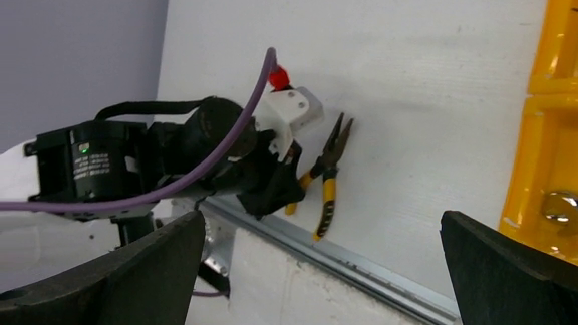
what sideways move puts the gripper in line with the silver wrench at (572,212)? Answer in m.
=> 0.203 m right
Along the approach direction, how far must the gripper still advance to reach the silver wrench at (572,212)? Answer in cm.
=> approx. 9.5 cm
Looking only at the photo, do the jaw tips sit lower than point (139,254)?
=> no
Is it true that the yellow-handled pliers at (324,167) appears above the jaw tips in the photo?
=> yes
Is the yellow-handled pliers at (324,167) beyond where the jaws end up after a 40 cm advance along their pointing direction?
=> no
